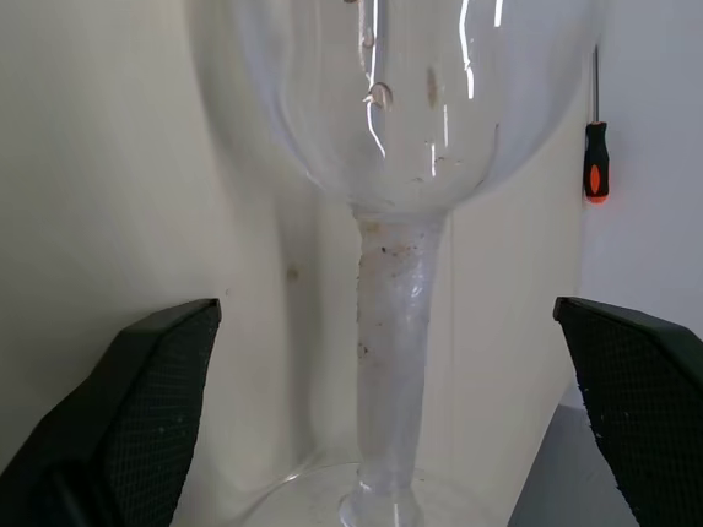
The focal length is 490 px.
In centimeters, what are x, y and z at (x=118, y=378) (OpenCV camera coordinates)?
(-3.1, 1.5, 6.4)

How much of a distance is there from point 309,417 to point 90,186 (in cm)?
9.2

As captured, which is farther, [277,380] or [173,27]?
[277,380]

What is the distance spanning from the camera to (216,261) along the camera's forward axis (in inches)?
4.22

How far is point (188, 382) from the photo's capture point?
0.081 meters

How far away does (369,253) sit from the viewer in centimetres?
10.4

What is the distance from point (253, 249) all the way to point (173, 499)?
58 millimetres

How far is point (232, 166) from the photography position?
0.107 meters

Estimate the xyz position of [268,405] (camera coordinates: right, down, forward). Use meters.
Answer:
(-0.022, 0.038, 0.129)

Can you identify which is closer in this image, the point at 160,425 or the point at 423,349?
the point at 160,425

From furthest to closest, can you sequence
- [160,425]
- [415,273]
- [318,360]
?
[318,360] > [415,273] > [160,425]

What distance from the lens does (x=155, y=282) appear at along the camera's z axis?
9.2cm

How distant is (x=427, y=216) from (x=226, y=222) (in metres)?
0.044

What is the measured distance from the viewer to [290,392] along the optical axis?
136 millimetres

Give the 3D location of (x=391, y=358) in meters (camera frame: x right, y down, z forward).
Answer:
(0.009, 0.022, 0.110)

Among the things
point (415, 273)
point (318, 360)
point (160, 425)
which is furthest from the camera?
point (318, 360)

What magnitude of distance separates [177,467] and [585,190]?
580 mm

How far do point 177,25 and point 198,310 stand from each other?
5.5cm

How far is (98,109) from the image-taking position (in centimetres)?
8.1

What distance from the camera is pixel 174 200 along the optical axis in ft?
0.315

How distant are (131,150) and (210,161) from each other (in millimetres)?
18

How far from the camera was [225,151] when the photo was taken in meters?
0.105
